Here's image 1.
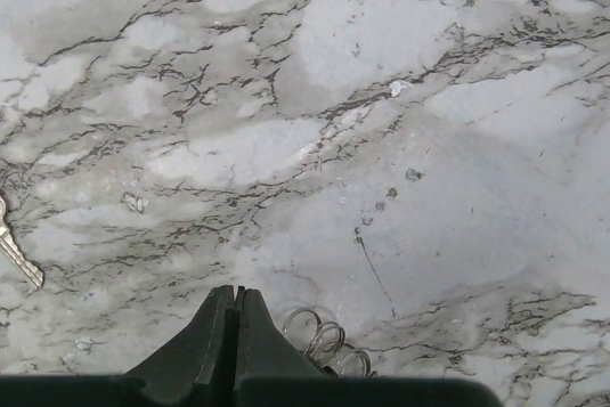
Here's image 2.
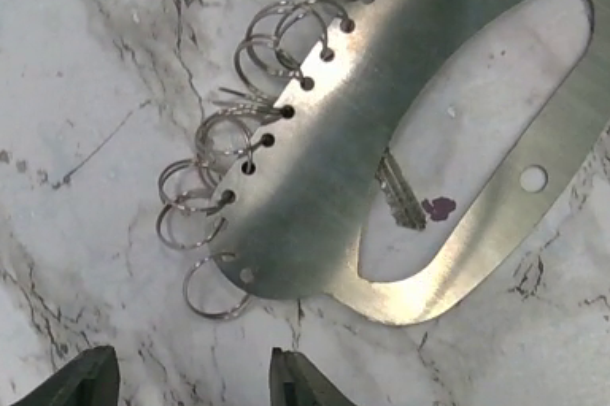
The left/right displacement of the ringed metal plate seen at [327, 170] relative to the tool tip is 40 mm to the right.
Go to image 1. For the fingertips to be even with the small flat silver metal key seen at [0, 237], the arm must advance 47 mm.
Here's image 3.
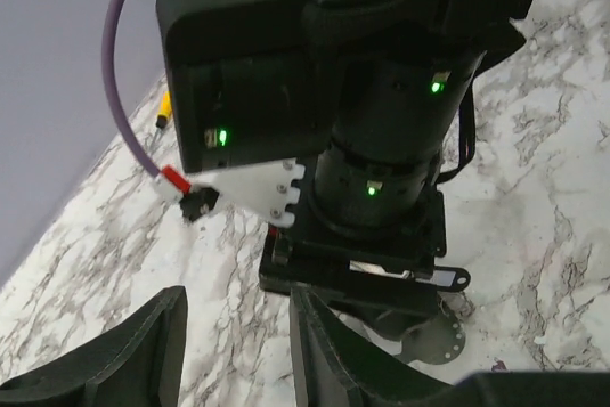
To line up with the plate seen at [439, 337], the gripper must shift right.
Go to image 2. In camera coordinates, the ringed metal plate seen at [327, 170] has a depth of 192 mm.
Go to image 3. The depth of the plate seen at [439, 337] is 336 mm.
